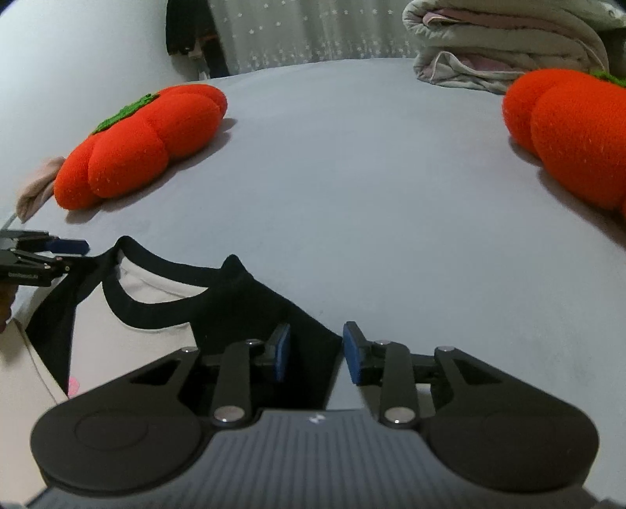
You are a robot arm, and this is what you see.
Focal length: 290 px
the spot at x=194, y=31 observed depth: 1625 mm
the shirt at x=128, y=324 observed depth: 184 mm
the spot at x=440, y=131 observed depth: 338 mm
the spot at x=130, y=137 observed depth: 329 mm
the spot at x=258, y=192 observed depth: 292 mm
